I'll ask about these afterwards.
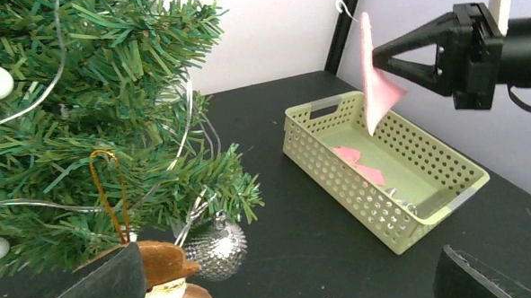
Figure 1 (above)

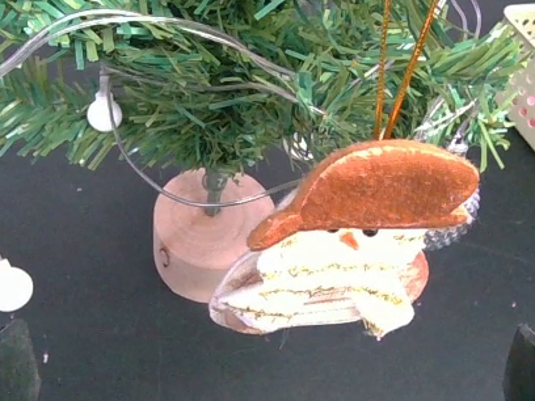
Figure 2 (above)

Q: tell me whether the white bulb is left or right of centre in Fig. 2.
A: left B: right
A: A
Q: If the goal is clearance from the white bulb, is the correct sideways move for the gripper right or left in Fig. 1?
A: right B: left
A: A
